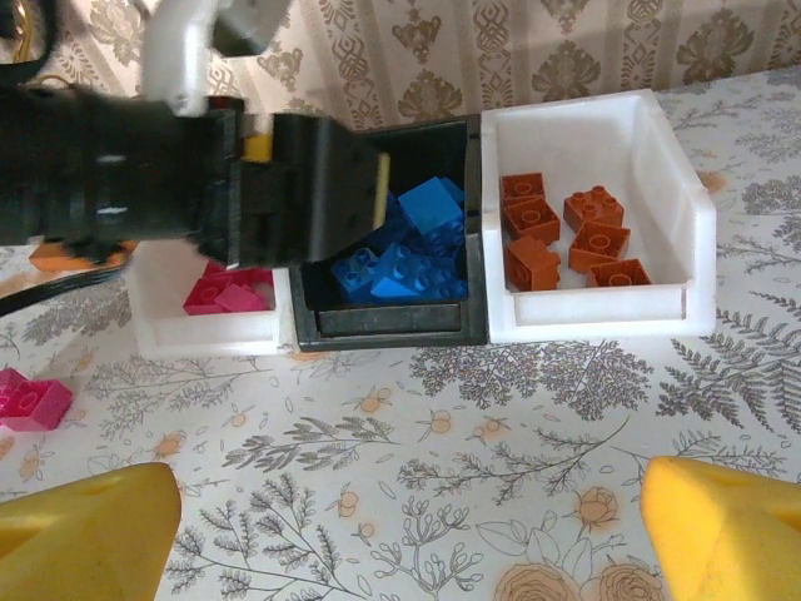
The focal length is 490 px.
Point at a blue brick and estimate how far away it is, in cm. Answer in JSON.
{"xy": [354, 272], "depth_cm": 33.0}
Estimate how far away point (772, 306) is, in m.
0.294
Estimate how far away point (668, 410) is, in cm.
26.5
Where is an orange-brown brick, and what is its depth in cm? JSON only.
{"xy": [596, 205], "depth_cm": 35.7}
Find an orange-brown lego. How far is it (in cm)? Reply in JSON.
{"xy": [598, 243], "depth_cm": 33.4}
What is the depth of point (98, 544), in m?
0.071
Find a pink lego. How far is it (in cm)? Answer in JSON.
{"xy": [38, 406], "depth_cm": 33.6}
